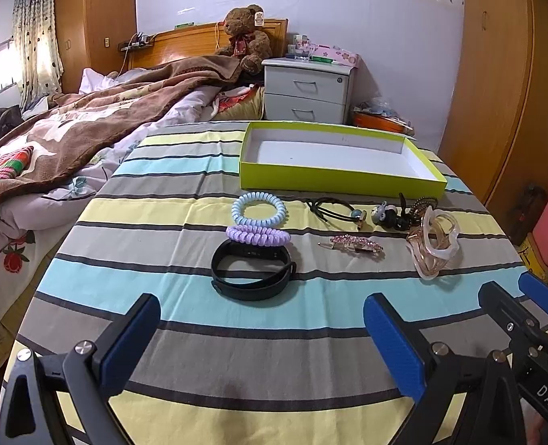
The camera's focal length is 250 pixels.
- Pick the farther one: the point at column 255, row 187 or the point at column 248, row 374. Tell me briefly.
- Farther: the point at column 255, row 187
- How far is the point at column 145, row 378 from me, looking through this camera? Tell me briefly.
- Estimated at 119 millimetres.
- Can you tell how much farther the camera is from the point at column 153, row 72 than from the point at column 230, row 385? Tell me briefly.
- Roughly 938 millimetres.
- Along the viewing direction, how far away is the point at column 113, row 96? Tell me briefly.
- I'd say 956 millimetres.
